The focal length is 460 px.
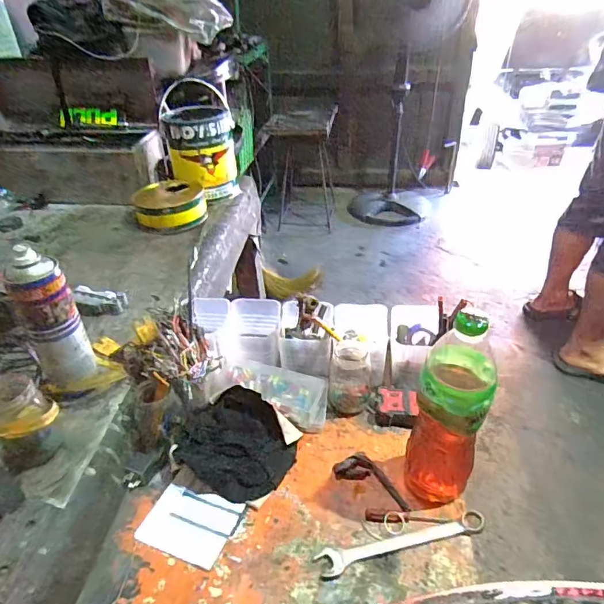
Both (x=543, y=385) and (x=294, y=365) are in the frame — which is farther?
(x=543, y=385)

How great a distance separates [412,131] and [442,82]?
256mm

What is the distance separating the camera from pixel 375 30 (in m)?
2.200

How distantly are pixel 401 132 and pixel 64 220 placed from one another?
1.676 meters

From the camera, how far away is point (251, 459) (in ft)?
2.065

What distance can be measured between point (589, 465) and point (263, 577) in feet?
3.294

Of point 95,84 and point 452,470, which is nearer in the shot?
point 452,470

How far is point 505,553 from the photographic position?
101.4 centimetres

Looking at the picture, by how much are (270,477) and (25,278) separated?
0.392 metres

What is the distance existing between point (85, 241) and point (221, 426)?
2.060 ft

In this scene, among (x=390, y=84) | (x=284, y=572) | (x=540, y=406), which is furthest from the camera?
(x=390, y=84)

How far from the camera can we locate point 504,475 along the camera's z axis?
1.152 meters

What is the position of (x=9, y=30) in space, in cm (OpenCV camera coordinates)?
(-82.9, -77.0, 130.8)

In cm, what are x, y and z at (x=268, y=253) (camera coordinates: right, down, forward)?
(-15.1, -21.8, 207.4)

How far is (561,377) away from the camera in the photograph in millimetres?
1426

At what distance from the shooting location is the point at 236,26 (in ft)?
6.302

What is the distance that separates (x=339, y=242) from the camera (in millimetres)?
2172

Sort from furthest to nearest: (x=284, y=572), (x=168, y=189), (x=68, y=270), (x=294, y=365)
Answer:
(x=168, y=189) > (x=68, y=270) > (x=294, y=365) > (x=284, y=572)

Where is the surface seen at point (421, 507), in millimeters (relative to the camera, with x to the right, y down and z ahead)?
(150, 259, 581)

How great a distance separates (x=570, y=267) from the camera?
1.528 metres

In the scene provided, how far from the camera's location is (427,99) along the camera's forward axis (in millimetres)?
2266

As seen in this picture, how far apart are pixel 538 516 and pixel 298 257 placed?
1.349 m

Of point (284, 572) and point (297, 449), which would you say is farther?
point (297, 449)
